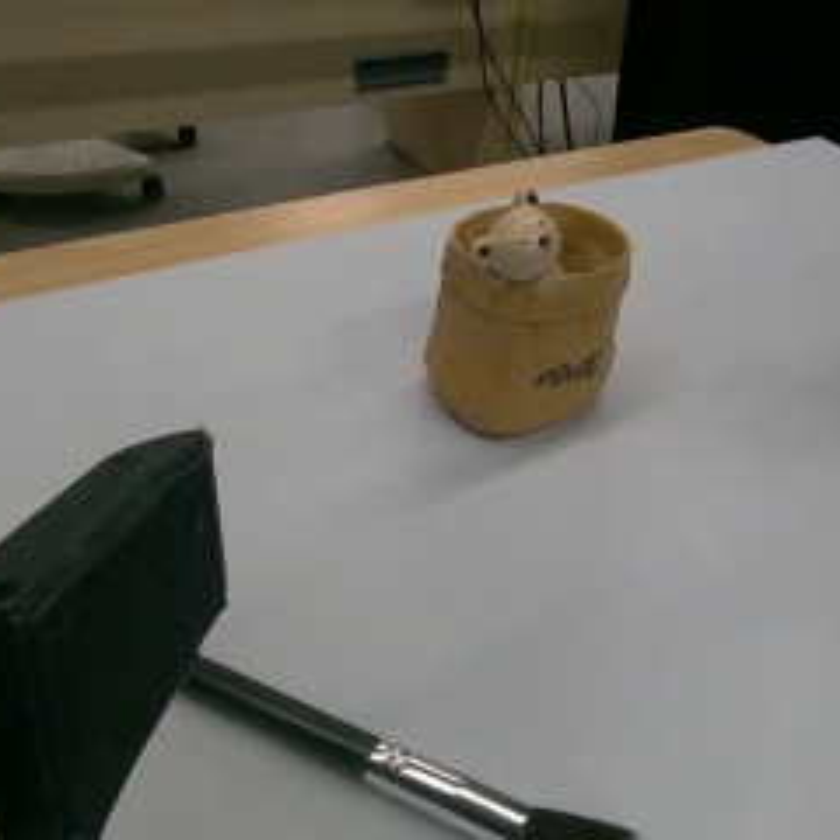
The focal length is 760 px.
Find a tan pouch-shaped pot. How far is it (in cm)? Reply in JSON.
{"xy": [530, 323], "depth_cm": 29.5}
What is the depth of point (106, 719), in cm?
7.0
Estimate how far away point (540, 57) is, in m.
1.69
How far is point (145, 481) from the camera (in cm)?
8.0
